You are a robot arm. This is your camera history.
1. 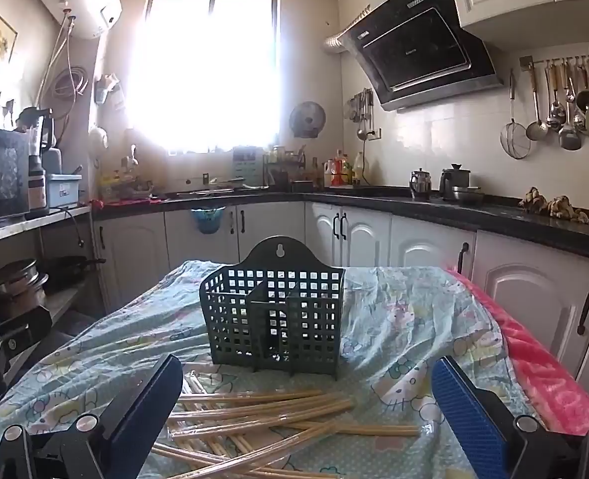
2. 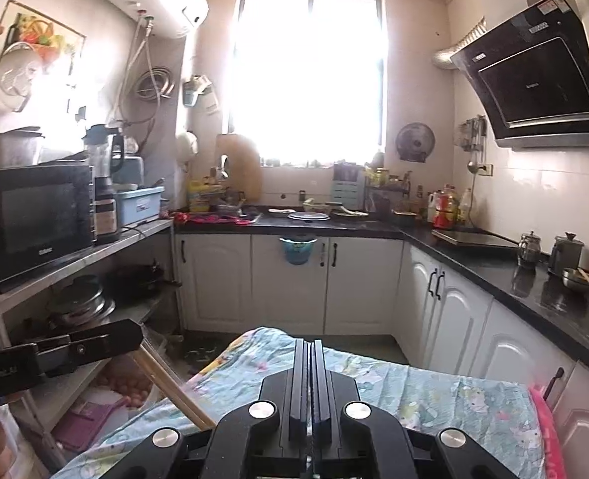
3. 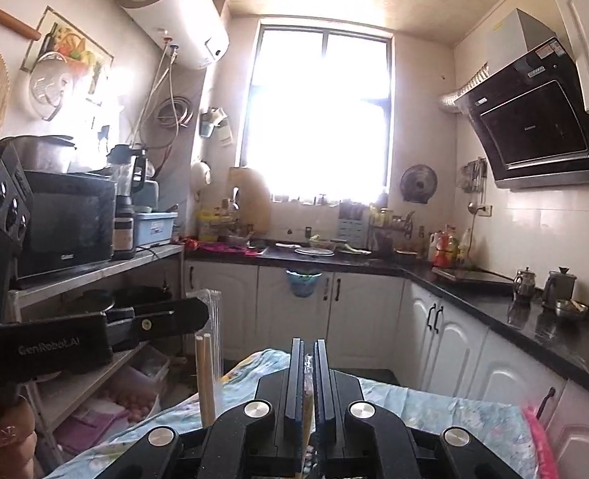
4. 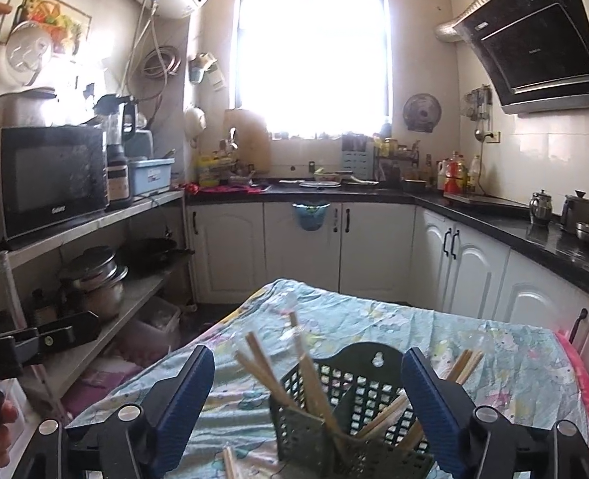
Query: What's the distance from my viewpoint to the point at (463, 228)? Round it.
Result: 4 feet.
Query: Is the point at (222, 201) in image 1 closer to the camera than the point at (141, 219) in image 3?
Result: No.
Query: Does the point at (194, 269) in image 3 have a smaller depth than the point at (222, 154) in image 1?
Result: Yes.
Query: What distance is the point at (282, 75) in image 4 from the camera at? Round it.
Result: 7 feet.
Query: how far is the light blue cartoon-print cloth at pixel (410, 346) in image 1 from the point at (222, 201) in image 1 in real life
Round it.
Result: 5 feet.
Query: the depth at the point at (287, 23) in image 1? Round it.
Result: 7 feet.
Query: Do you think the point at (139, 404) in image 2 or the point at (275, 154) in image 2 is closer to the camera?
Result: The point at (139, 404) in image 2.
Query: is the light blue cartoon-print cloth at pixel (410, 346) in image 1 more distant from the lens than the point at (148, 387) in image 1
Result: Yes.
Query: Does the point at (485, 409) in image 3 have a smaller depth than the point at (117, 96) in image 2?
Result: Yes.
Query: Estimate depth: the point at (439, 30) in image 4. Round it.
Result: 6 feet.
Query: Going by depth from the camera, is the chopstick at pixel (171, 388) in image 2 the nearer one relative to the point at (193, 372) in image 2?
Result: Yes.
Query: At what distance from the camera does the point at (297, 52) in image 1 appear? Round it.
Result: 7 feet.
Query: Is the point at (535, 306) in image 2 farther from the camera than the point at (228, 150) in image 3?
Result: No.
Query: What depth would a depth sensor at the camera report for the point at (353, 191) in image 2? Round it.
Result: 7 feet.
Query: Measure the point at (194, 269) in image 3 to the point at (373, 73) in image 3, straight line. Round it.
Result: 7 feet.
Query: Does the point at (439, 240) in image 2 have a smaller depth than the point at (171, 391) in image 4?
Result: No.
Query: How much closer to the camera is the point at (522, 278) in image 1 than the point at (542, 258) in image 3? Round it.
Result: 2 feet.
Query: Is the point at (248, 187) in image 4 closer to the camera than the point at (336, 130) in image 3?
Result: Yes.
